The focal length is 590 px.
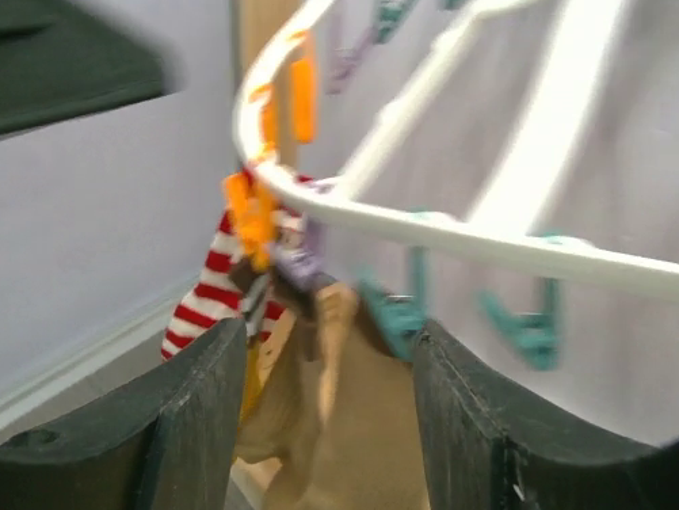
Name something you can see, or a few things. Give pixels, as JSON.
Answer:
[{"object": "tan-brown sock", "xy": [367, 471]}]

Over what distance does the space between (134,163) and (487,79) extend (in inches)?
16.10

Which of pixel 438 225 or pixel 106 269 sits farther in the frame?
pixel 106 269

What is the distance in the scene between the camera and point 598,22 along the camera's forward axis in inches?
9.34

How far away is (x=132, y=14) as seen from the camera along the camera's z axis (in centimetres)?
60.3

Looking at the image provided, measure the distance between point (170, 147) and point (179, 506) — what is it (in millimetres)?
679

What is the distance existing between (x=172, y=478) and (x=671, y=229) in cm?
52.2

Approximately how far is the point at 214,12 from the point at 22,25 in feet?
1.948

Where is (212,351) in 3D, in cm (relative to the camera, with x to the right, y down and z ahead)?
(-2.5, 1.9, 11.7)

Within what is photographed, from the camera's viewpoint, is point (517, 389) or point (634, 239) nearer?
point (517, 389)

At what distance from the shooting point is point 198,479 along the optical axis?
0.334ft

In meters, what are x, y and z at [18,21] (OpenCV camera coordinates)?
(-0.074, -0.054, 0.135)

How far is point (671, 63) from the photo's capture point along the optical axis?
17.73 inches

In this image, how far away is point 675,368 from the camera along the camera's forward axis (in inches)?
21.74

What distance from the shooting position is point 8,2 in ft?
0.443

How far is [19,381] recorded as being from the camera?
0.682m

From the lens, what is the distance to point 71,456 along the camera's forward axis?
0.062 metres

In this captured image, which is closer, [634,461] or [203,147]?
[634,461]
